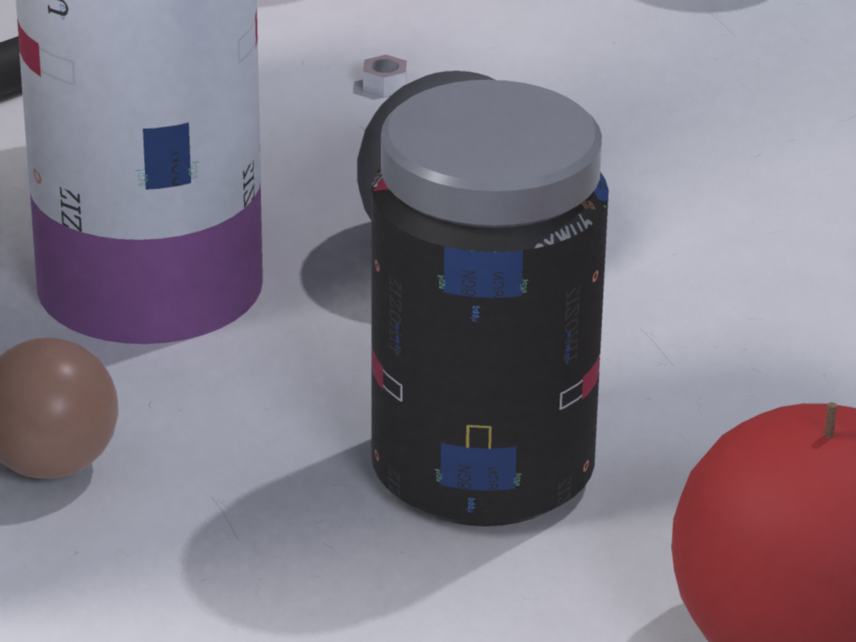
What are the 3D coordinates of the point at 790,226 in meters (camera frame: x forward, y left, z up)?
(1.034, -0.127, 0.033)

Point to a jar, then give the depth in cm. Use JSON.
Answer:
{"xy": [486, 301], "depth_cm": 83.5}

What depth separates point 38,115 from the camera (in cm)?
93.7

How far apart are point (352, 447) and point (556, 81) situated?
250 mm

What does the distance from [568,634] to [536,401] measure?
68 mm

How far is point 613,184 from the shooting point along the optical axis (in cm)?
105.7

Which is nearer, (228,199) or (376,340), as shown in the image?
(376,340)

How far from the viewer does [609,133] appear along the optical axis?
3.569 ft

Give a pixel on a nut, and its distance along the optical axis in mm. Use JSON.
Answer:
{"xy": [384, 75], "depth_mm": 1106}

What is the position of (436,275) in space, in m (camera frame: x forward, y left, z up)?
(0.835, -0.003, 0.013)

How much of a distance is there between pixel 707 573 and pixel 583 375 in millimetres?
93

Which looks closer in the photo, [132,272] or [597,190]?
[597,190]

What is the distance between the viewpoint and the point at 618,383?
95.1 cm

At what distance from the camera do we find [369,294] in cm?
99.4

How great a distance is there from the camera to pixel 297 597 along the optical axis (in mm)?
856

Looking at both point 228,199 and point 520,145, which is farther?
point 228,199

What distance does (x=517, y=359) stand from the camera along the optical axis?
84.7 centimetres

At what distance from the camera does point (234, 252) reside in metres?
0.96

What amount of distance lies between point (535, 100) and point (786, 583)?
167 millimetres
